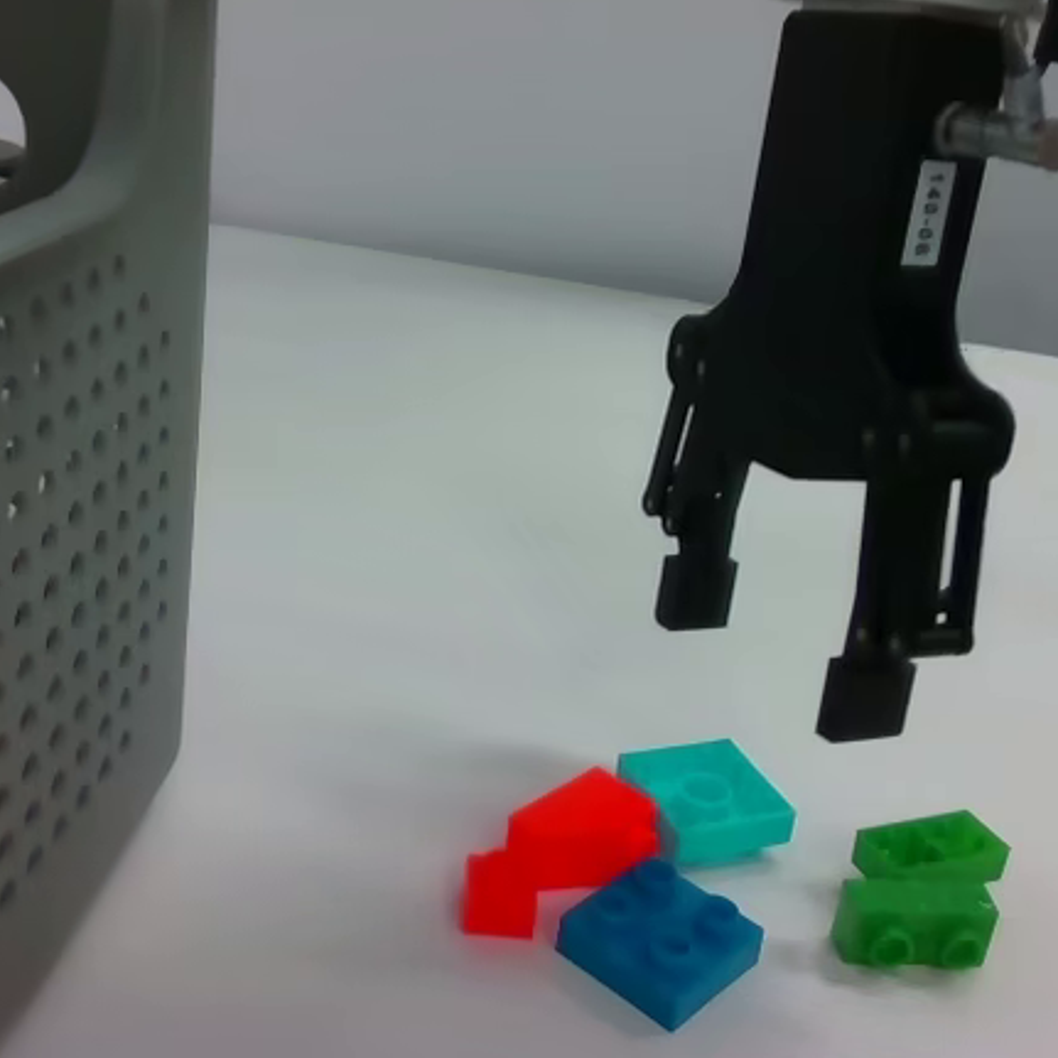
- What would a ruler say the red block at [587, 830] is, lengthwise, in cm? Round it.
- Looks like 3 centimetres.
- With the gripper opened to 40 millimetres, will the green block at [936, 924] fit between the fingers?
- Yes.
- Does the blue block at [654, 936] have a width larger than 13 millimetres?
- Yes.
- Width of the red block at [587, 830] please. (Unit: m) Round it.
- It's about 0.02 metres across.
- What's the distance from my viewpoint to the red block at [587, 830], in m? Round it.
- 0.33 metres, roughly.
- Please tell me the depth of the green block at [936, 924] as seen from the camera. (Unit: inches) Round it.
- I'd say 13 inches.
